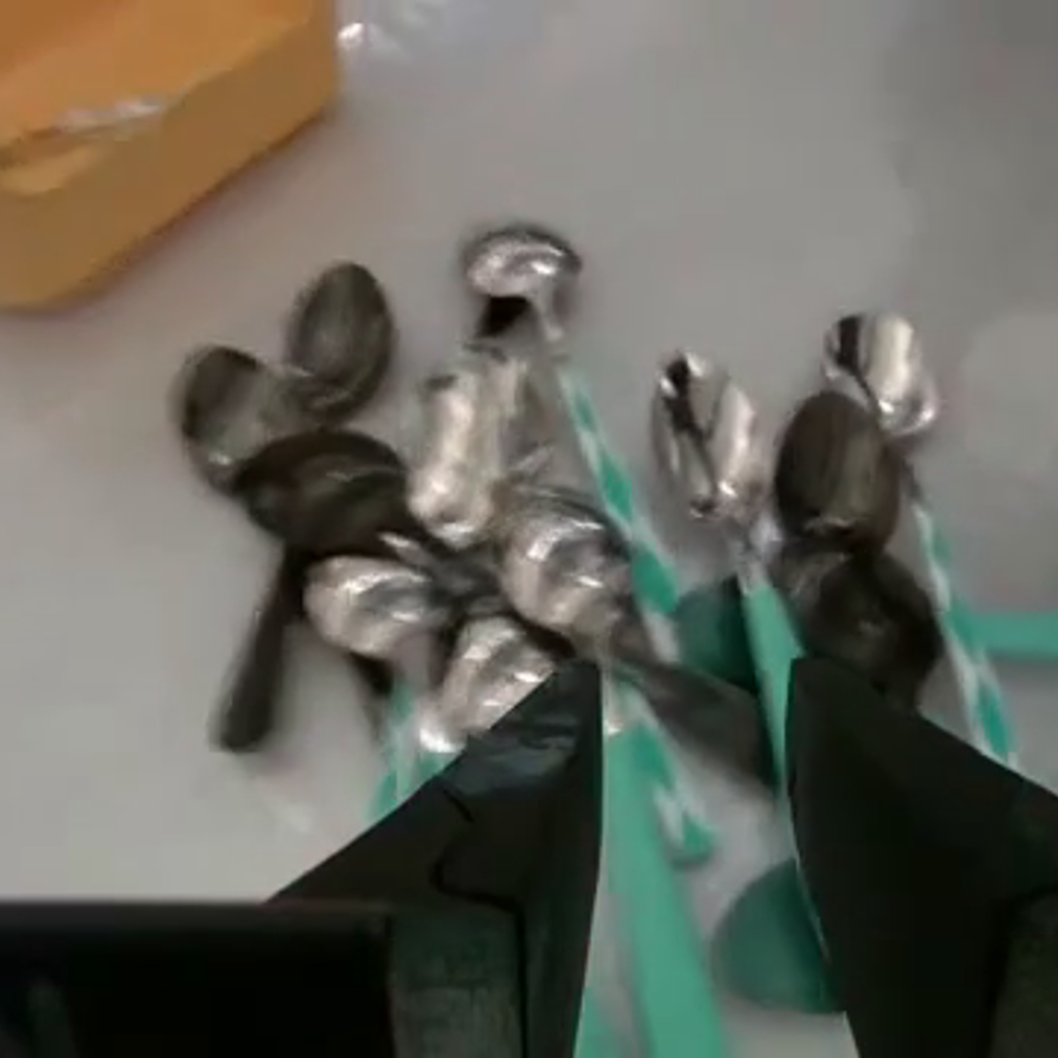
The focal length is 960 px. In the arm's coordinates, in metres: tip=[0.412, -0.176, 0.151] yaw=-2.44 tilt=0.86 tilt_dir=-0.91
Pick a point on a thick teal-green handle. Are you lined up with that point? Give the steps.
Thick teal-green handle: pixel (674, 988)
Where the gripper would land if lowered vertically: (602, 906)
Offset right in the picture ~ 0.017 m
Offset up in the picture ~ -0.021 m
Picture right, in the arm's axes = (cos(yaw), sin(yaw)) = (cos(-2.44), sin(-2.44)) = (-0.764, -0.645)
Picture up, in the arm's axes = (-sin(yaw), cos(yaw)) = (0.645, -0.764)
Move = offset right * picture right + offset up * picture up = 0.017 * (-0.764, -0.645) + (-0.021) * (0.645, -0.764) = (-0.027, 0.005) m
Goal = tip + move = (0.412, -0.176) + (-0.027, 0.005) = (0.385, -0.171) m
Distance to move = sqrt((-0.027)**2 + 0.005**2) = 0.027 m
Lined up (within 0.02 m)? 0.027 >= 0.02, so no
